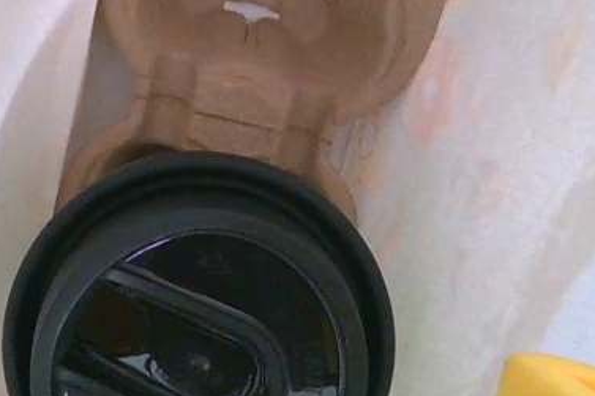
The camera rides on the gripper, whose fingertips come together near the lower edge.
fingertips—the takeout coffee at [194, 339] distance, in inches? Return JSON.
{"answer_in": 1.6}
